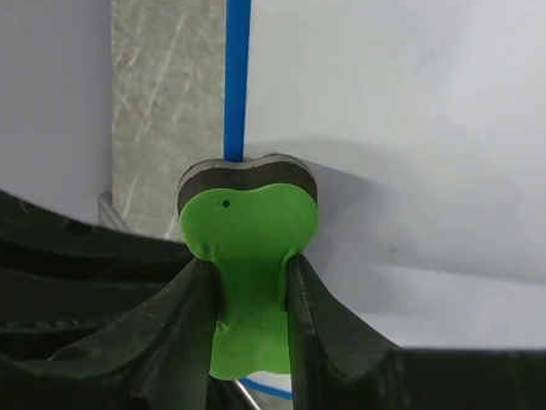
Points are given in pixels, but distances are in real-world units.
Give an estimate of the distance between point 202,81 and point 391,360. -> 15.0in
Give the depth of point 12,31 relative to the camera. -> 18.3in
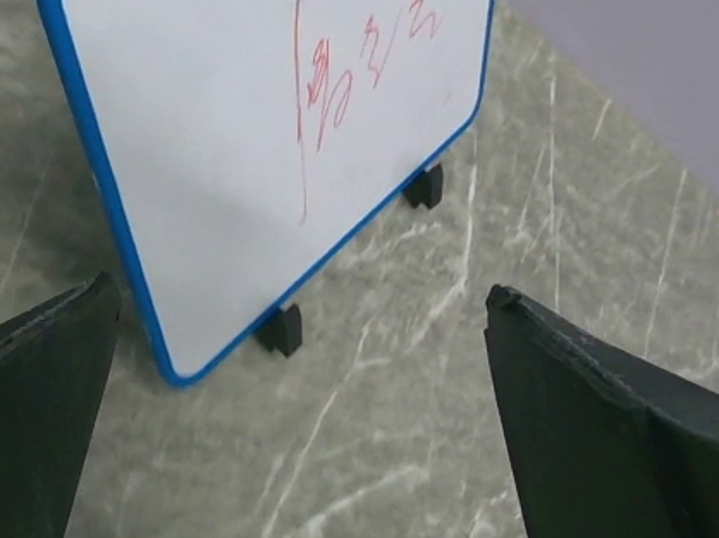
Give an estimate of the distance between point 355,449 and point 480,495. -> 4.5in
Give the depth of point 522,184 relative to the camera. -> 21.7in
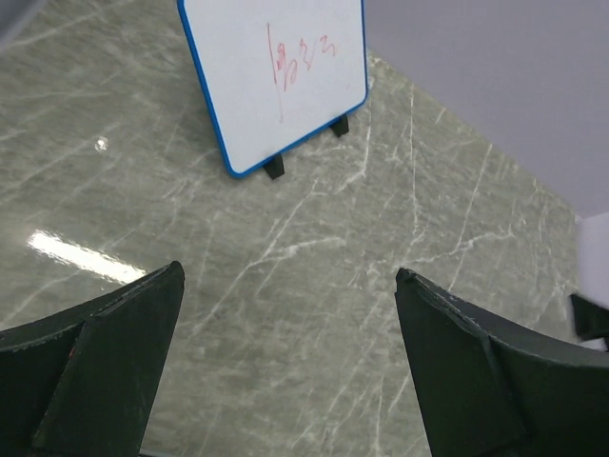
Give an estimate of the distance between point 427,302 and point 429,388. -> 1.0in
Give the depth of point 195,293 relative to the camera. -> 17.0in
